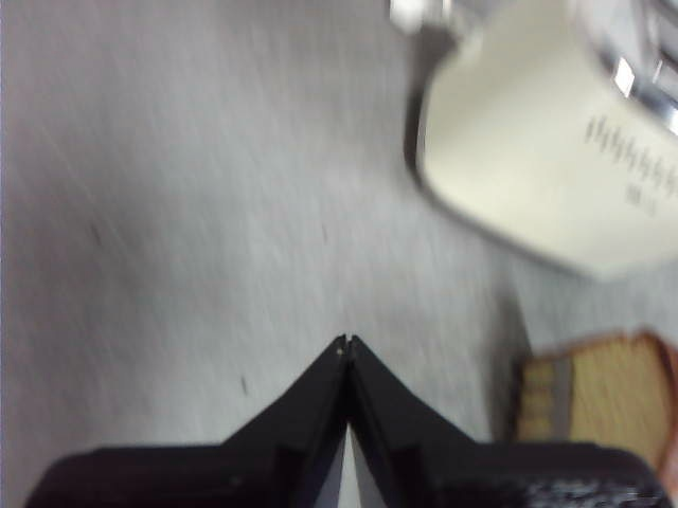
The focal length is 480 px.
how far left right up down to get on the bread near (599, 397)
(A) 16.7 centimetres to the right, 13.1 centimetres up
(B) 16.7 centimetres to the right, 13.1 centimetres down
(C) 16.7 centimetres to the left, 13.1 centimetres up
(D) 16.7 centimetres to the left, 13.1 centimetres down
(B)
